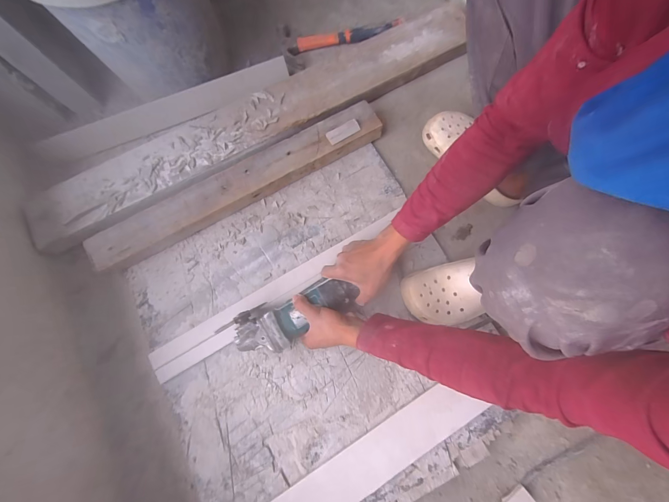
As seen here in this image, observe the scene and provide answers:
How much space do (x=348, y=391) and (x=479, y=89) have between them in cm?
55.6

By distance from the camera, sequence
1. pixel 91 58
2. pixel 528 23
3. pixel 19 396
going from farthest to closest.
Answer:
pixel 91 58, pixel 19 396, pixel 528 23

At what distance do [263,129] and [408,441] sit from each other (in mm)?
658

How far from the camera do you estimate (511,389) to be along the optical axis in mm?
314

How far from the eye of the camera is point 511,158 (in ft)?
1.186

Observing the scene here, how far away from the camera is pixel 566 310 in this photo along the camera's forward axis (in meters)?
0.170

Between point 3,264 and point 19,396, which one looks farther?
point 3,264

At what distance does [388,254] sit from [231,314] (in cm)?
32.4

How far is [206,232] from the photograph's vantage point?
612 millimetres

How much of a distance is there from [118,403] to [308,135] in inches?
24.79

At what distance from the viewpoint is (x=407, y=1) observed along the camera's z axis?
762mm

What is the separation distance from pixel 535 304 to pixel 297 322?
360 millimetres

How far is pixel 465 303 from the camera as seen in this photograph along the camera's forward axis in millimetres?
511

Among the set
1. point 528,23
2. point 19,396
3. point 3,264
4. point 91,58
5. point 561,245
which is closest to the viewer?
point 561,245

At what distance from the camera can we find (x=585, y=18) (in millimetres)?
222

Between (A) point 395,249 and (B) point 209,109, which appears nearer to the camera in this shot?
(A) point 395,249

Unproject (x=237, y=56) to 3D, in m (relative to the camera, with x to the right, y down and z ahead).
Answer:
(-0.242, -0.481, 0.705)

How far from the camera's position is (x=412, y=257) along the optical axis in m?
0.581

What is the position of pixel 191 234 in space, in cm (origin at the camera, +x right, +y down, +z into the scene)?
(-30.4, -3.6, 60.3)

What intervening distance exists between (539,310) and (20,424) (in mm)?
636

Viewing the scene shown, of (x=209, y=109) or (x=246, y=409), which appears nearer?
(x=246, y=409)

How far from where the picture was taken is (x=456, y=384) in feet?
1.190

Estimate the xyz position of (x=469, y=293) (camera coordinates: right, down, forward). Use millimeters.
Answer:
(240, 76, 506)
